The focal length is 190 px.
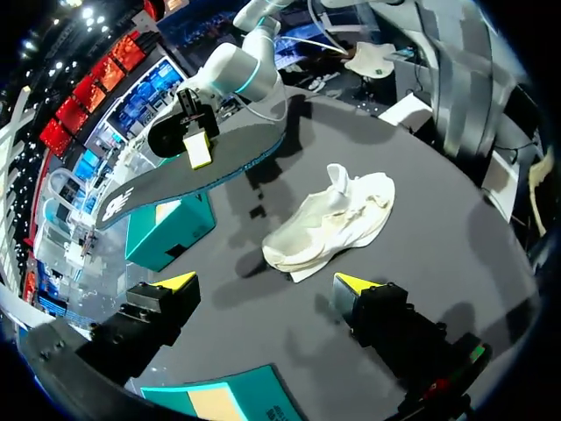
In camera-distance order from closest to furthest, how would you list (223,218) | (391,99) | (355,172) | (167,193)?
(167,193) → (355,172) → (223,218) → (391,99)

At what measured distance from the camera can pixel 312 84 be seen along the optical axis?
7.376 ft

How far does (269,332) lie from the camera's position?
0.314 meters

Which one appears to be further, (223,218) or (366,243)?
(223,218)

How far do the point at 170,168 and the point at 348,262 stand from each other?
0.331 m

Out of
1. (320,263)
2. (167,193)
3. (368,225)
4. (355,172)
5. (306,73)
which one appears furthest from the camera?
(306,73)

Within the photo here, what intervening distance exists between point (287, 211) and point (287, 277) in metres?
0.157

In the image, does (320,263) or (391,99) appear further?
(391,99)

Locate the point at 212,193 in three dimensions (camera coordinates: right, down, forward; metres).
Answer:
(-0.212, -0.057, 0.608)

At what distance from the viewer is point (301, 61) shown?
2.962 meters

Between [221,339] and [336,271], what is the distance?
0.992ft

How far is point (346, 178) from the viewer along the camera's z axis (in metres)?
0.241

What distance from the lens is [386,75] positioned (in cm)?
121.1

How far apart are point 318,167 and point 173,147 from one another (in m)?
0.356

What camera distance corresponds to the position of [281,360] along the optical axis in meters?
0.274

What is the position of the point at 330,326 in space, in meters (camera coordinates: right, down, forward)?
(0.102, 0.212, 0.278)

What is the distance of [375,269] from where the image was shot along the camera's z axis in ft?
0.972

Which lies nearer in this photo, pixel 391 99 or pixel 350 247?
pixel 350 247

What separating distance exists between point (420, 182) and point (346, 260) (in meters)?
0.252

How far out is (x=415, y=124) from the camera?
642 millimetres

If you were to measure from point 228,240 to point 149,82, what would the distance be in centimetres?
679.0

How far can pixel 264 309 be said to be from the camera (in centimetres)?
34.6

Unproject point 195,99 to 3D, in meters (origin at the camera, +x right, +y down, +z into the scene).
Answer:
(-0.108, -0.149, 0.202)
